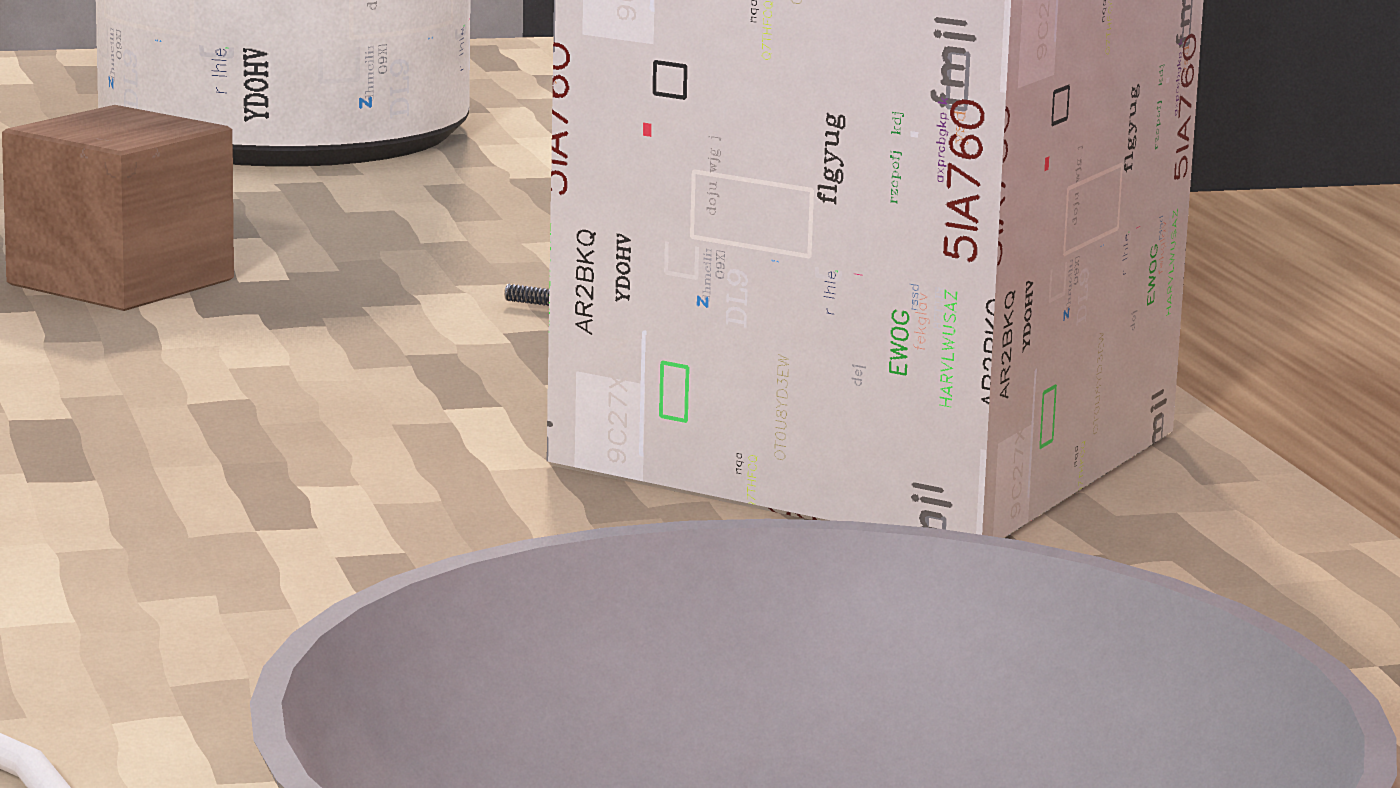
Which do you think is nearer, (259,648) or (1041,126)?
(259,648)

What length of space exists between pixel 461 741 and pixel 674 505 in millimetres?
119

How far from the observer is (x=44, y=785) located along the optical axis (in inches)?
14.39

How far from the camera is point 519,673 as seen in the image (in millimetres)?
367

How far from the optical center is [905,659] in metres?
0.376

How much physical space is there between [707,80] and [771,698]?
0.112 m

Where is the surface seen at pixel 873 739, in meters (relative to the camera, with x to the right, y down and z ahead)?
(0.019, 0.037, 0.372)

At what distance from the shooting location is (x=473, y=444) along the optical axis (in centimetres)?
49.6

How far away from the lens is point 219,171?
22.49 inches

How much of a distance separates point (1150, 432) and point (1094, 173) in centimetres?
5.1

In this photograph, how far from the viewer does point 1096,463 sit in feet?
1.589

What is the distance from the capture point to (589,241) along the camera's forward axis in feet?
1.554

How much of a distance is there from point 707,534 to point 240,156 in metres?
0.299

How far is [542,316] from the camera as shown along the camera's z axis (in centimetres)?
56.3

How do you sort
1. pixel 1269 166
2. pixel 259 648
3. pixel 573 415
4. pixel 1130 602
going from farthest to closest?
pixel 1269 166 > pixel 573 415 > pixel 259 648 > pixel 1130 602

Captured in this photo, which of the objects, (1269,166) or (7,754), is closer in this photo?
(7,754)

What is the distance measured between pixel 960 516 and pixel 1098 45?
0.066m

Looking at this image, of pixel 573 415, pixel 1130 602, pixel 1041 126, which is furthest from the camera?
pixel 573 415

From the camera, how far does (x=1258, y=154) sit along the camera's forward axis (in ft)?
8.000

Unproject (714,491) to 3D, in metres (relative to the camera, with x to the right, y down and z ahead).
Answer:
(0.002, 0.013, 0.473)

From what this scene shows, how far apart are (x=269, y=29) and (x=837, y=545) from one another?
29.9 centimetres

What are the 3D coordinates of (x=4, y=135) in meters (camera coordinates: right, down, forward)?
(-0.114, -0.043, 0.565)

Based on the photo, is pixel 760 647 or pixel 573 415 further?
pixel 573 415
